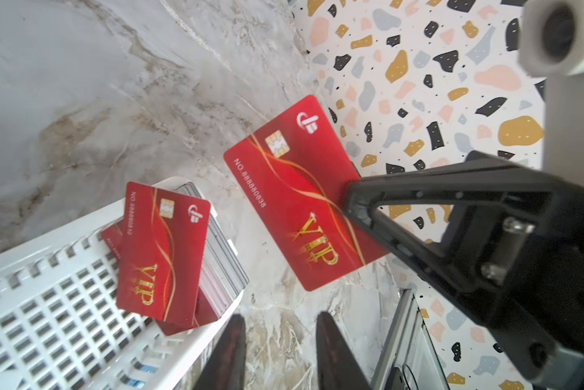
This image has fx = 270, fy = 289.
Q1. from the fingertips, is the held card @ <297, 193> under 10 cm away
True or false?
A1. True

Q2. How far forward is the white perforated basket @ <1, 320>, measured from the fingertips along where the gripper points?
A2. About 3.8 cm

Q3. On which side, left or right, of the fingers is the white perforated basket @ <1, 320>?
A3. Left

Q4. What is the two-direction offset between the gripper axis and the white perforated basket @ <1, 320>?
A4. Left 14.8 cm and down 4.2 cm

